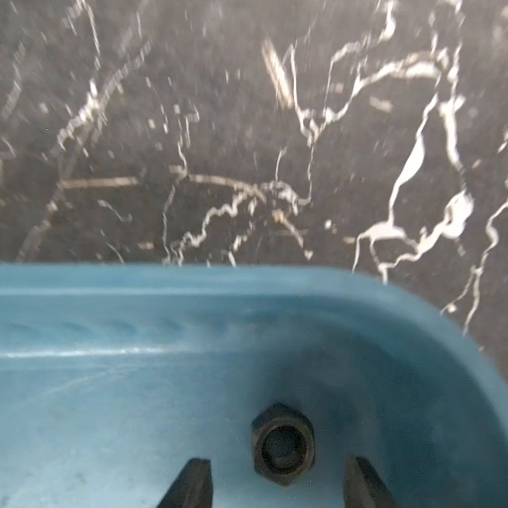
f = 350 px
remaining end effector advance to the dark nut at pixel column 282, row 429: 25 mm
